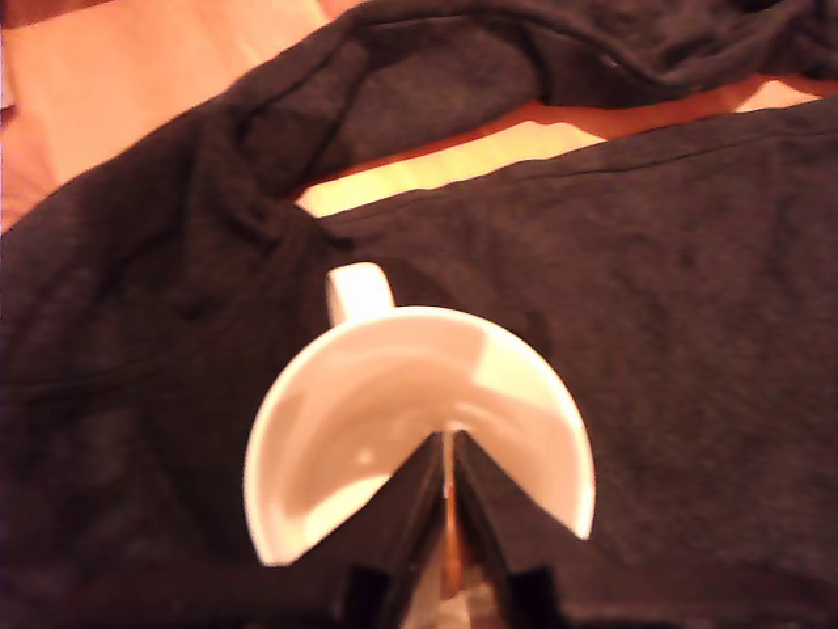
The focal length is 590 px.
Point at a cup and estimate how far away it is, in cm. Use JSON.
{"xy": [380, 419], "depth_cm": 19.4}
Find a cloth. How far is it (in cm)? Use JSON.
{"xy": [655, 303], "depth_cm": 25.3}
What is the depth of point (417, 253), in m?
0.246
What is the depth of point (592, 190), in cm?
27.2
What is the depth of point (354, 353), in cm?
15.9
